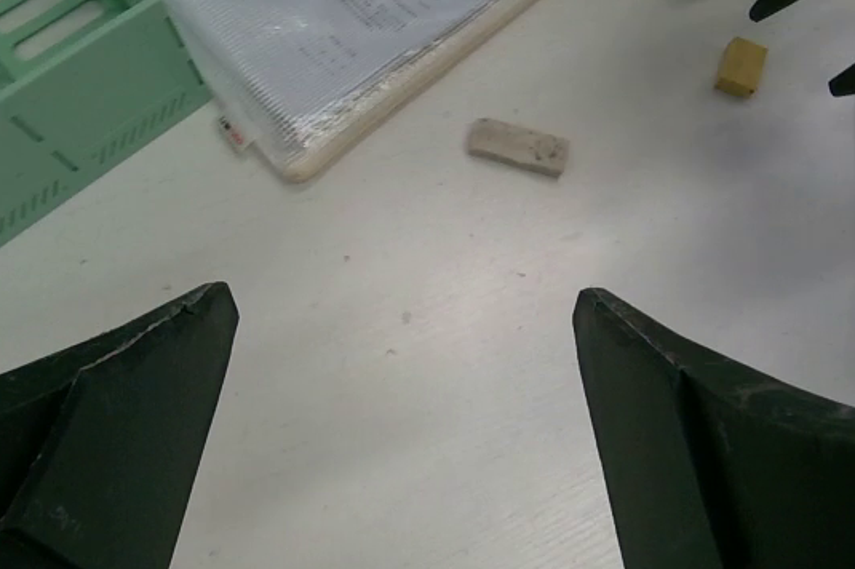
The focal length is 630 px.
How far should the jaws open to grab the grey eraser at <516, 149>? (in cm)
2.3 centimetres
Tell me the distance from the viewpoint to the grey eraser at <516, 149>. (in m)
0.352 metres
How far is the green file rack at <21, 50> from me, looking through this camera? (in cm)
36.5 centimetres
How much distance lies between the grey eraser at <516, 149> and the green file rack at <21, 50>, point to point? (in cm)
29.6 centimetres
